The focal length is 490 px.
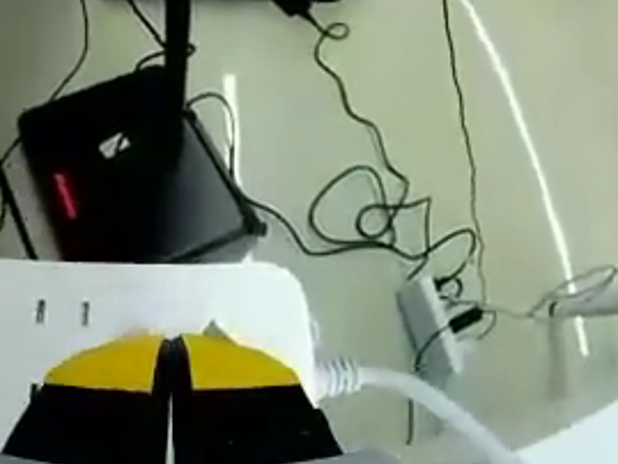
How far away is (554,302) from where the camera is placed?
109.8cm

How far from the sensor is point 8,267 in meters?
0.12

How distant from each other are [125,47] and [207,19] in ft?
0.78

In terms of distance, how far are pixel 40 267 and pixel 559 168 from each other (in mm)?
1406

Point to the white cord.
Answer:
(469,444)

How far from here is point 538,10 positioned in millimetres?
1570

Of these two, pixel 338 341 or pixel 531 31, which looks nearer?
pixel 338 341

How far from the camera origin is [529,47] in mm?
1447

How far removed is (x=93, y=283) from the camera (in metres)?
0.13

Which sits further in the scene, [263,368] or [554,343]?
[554,343]

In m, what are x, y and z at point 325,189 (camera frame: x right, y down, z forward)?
(0.034, -0.090, 1.042)

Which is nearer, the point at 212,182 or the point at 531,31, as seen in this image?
the point at 212,182

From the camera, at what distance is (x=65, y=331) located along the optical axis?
0.12 m

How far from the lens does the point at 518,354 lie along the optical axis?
1.02m

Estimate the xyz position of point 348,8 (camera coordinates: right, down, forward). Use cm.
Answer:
(13.7, -62.8, 129.0)

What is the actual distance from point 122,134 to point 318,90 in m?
0.49

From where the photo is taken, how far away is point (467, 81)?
1.29 metres

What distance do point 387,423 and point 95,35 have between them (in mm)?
1128
